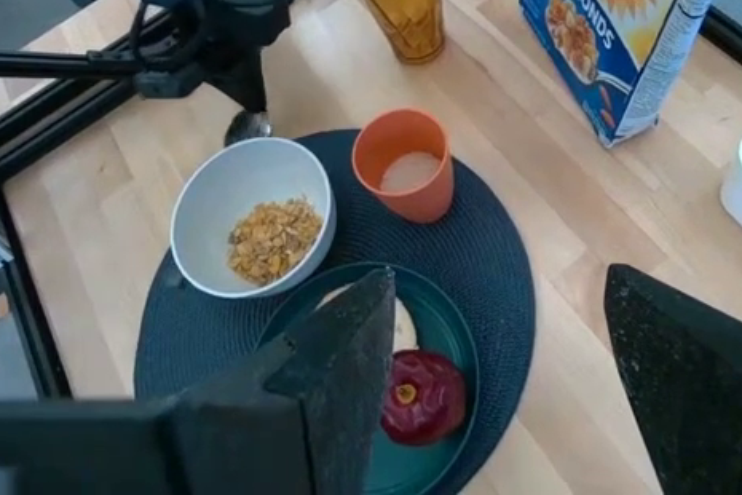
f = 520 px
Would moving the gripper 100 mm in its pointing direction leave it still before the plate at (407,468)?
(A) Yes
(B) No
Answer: A
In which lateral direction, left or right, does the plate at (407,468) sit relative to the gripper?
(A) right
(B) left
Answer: B
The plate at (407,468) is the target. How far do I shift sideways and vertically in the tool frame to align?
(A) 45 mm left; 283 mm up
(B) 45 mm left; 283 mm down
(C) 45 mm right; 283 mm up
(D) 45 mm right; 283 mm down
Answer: B
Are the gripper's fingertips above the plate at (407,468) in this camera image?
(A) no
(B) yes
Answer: B
